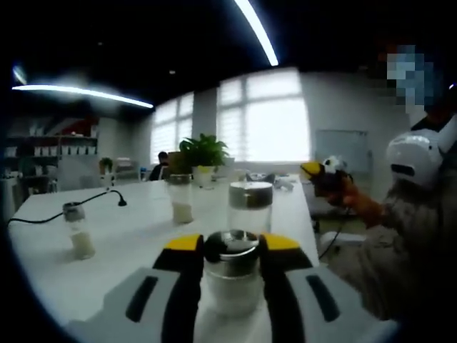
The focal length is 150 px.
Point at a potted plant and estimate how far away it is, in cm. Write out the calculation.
Pixel: (203, 153)
Opposite edges: (191, 167), (215, 137)
Span in pixels = √((215 − 191)² + (167 − 137)²) = 38 px
Actual span ≈ 28.2 cm
Depth = focal length × actual span ÷ span in pixels = 150 × 28.2 ÷ 38 = 111.3 cm
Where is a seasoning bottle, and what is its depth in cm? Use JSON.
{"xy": [180, 187], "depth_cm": 34.7}
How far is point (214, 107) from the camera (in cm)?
292.5
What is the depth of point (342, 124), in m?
1.879
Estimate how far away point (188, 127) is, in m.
3.257
